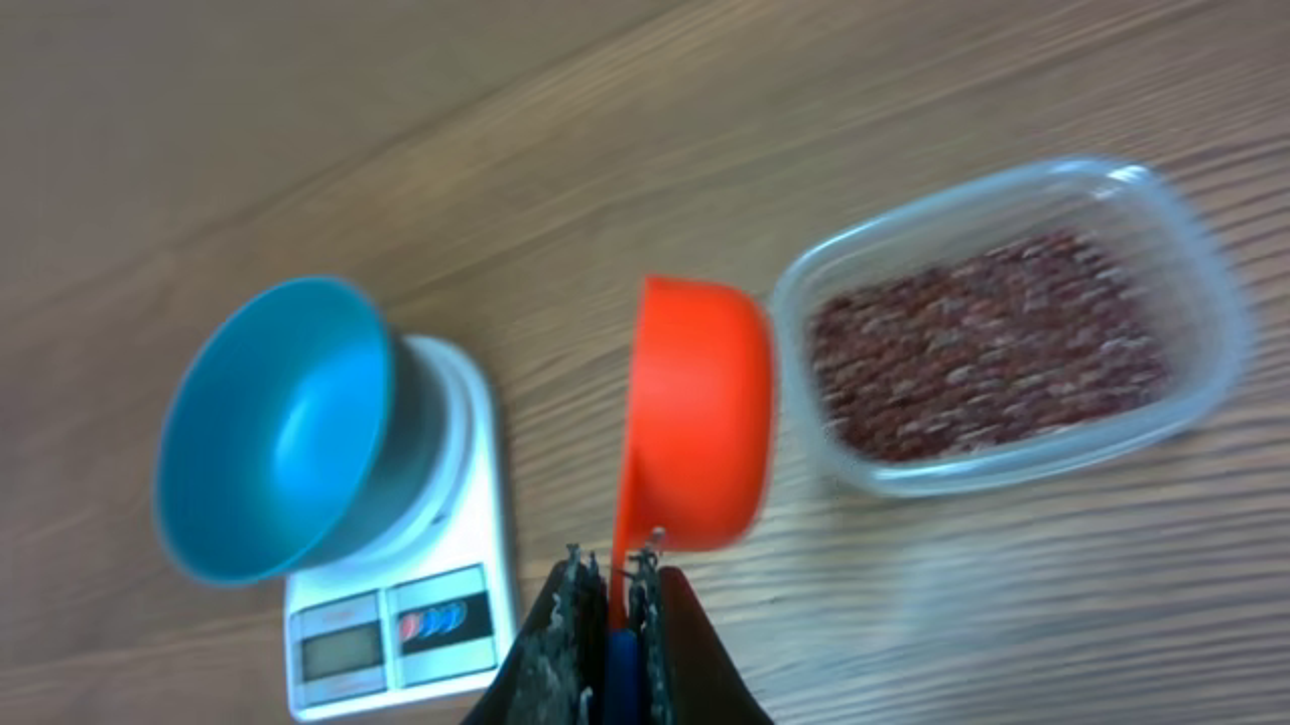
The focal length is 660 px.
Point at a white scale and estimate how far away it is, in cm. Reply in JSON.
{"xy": [400, 613], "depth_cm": 37.0}
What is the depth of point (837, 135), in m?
0.391
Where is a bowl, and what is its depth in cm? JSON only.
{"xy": [303, 431], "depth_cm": 41.8}
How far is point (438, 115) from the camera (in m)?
0.544
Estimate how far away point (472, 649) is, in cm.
34.9
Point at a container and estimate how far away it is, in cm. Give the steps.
Position in the image: (1099, 198)
Opposite edges: (958, 188), (1054, 474)
Apparent size = sqrt((1054 - 958)**2 + (474 - 188)**2) = 302 px
True size ~ 12.1 cm
Depth = focal length * true size / apparent size = 660 * 12.1 / 302 = 26.4 cm
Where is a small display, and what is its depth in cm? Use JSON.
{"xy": [337, 653], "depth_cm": 37.8}
